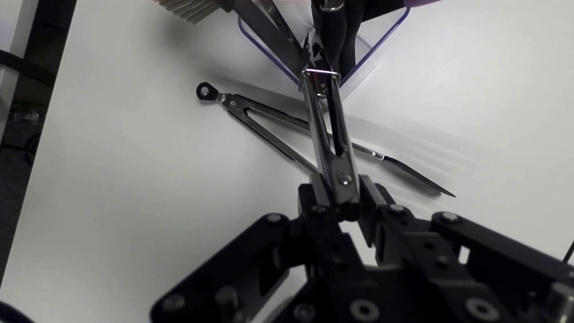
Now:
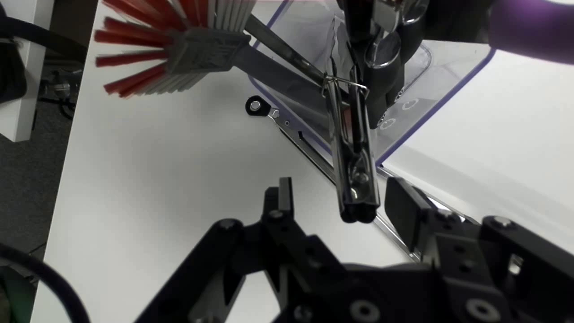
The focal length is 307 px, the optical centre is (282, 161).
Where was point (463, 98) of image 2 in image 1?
[367, 65]
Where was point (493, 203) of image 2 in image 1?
[408, 145]
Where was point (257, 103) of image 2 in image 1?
[206, 89]
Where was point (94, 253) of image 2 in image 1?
[56, 272]
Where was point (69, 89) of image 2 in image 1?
[37, 118]
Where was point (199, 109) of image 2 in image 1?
[158, 107]
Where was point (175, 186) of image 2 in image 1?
[139, 183]
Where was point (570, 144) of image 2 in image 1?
[450, 88]
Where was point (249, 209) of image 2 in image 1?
[209, 191]
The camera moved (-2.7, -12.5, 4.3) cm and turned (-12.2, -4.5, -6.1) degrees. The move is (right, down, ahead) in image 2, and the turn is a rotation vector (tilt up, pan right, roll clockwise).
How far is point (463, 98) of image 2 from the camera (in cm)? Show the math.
Match in image 1: (367, 65)
Lens distortion: small
Without the rotation = (367, 65) rotated by (12.2, 4.5, 6.1) degrees = (418, -4)
Parallax in y = -4 - 98 = -102 px
Pixels from centre = -4 - 161 = -165 px
Depth = (focal length * move down - pixels from centre * move ahead) / parallax = (307 * (-12.5) - (-165) * 4.3) / (-102) = (-3837.5 - (-709.5)) / (-102) = -3128 / (-102) = 30.7 cm
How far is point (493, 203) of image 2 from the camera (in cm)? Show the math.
Match in image 1: (408, 145)
Lens distortion: small
Without the rotation = (408, 145) rotated by (12.2, 4.5, 6.1) degrees = (446, 92)
Parallax in y = 92 - 203 = -111 px
Pixels from centre = 92 - 161 = -69 px
Depth = (focal length * move down - pixels from centre * move ahead) / parallax = (307 * (-12.5) - (-69) * 4.3) / (-111) = (-3837.5 - (-296.7)) / (-111) = -3540.8 / (-111) = 31.9 cm
